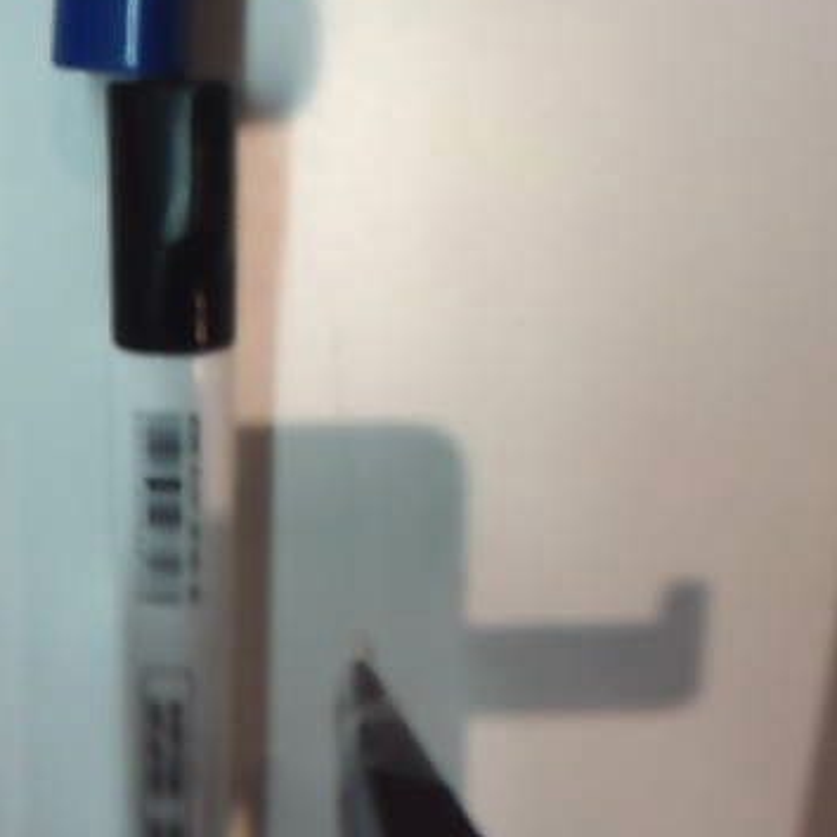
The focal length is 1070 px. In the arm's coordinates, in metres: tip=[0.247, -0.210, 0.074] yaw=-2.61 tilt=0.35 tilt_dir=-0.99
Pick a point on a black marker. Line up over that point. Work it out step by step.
Black marker: pixel (166, 601)
Spot straight below the gripper: (188, 547)
Gap right in the image ≈ -0.002 m
Gap up in the image ≈ -0.008 m
Image right, in the arm's axes = (cos(yaw), sin(yaw)) = (cos(-2.61), sin(-2.61)) = (-0.862, -0.507)
Image up, in the arm's axes = (-sin(yaw), cos(yaw)) = (0.507, -0.862)
Move = gap right × image right + gap up × image up = -0.002 × (-0.862, -0.507) + (-0.008) × (0.507, -0.862) = (-0.002, 0.008) m
Target = tip + move = (0.247, -0.210) + (-0.002, 0.008) = (0.245, -0.202) m
Distance to move = √((-0.002)² + 0.008²) = 0.008 m
Lined up before moving (within 0.02 m)? 0.008 < 0.02, so yes
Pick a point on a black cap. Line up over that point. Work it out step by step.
Black cap: pixel (171, 218)
Spot straight below the gripper: (188, 547)
Gap right in the image ≈ -0.002 m
Gap up in the image ≈ 0.040 m
Image right, in the arm's axes = (cos(yaw), sin(yaw)) = (cos(-2.61), sin(-2.61)) = (-0.862, -0.507)
Image up, in the arm's axes = (-sin(yaw), cos(yaw)) = (0.507, -0.862)
Move = gap right × image right + gap up × image up = -0.002 × (-0.862, -0.507) + 0.040 × (0.507, -0.862) = (0.022, -0.033) m
Target = tip + move = (0.247, -0.210) + (0.022, -0.033) = (0.269, -0.243) m
Distance to move = √(0.022² + (-0.033)²) = 0.040 m
Lined up before moving (within 0.02 m)? 0.040 ≥ 0.02, so no
